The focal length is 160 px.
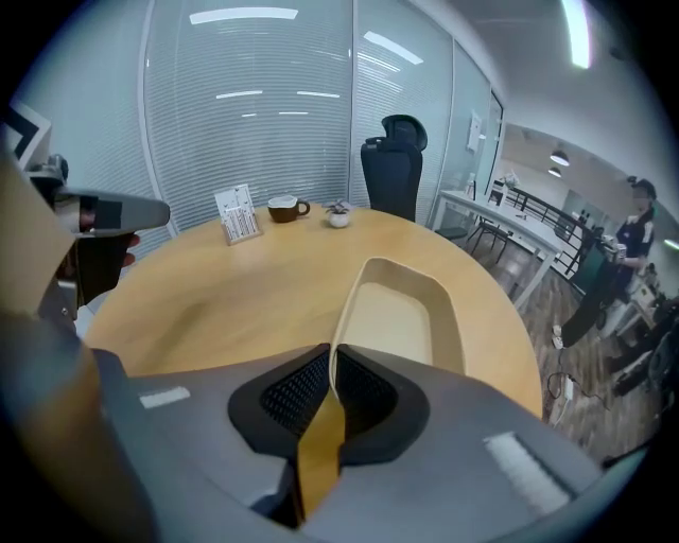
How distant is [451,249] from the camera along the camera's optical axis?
1.177 feet

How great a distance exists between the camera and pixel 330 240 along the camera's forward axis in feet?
1.22

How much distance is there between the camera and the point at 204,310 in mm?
196

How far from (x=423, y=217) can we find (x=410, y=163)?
3.639ft

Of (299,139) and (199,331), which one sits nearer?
(199,331)

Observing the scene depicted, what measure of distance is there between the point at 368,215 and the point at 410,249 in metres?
0.23

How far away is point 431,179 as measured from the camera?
120.6 cm

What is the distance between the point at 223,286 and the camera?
23.8 centimetres

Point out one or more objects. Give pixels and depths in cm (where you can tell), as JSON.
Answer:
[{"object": "black office chair", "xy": [394, 165], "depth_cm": 57.7}, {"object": "container", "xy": [398, 318]}]

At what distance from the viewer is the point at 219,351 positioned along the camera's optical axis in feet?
0.50

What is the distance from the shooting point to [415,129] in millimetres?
499

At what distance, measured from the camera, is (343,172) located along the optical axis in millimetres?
855

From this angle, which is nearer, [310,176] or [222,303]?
[222,303]

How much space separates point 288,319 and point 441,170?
5.693 ft

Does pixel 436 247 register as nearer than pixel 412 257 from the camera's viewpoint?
No

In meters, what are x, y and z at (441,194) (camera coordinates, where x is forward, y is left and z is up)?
(1.026, -0.778, 0.561)

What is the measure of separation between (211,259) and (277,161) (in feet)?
2.05

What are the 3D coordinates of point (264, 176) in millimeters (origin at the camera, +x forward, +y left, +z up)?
(686, 363, 455)
